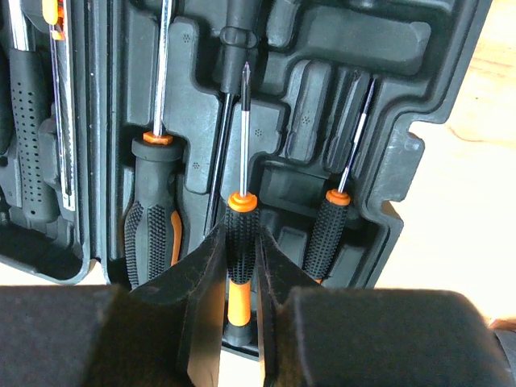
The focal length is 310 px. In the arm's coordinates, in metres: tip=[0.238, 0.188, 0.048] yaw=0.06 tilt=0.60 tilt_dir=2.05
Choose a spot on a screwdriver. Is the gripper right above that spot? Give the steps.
Screwdriver: at (242, 230)
Where the gripper would land: (247, 225)
Gap right in the picture ≈ 0.006 m
Gap up in the picture ≈ 0.011 m
Picture right, in the arm's axes = (cos(yaw), sin(yaw)) = (cos(0.06), sin(0.06)) = (0.998, 0.060)
Picture up, in the arm's axes = (-sin(yaw), cos(yaw)) = (-0.060, 0.998)
Move = gap right · picture right + gap up · picture up = 0.006 · (0.998, 0.060) + 0.011 · (-0.060, 0.998) = (0.005, 0.011) m
New position = tip + move = (0.238, 0.188) + (0.005, 0.011) = (0.243, 0.199) m
Distance to move = √(0.005² + 0.011²) = 0.012 m
Lined up (within 0.02 m)? 0.012 < 0.02, so yes
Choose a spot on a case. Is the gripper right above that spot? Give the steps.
Case: at (398, 165)
Where the gripper would land: (247, 225)
Gap right in the picture ≈ 0.063 m
Gap up in the picture ≈ 0.037 m
Picture right, in the arm's axes = (cos(yaw), sin(yaw)) = (cos(0.06), sin(0.06)) = (0.998, 0.060)
Picture up, in the arm's axes = (-sin(yaw), cos(yaw)) = (-0.060, 0.998)
Move = gap right · picture right + gap up · picture up = 0.063 · (0.998, 0.060) + 0.037 · (-0.060, 0.998) = (0.061, 0.041) m
New position = tip + move = (0.238, 0.188) + (0.061, 0.041) = (0.299, 0.229) m
Distance to move = √(0.061² + 0.041²) = 0.073 m
Lined up (within 0.02 m)? 0.073 ≥ 0.02, so no
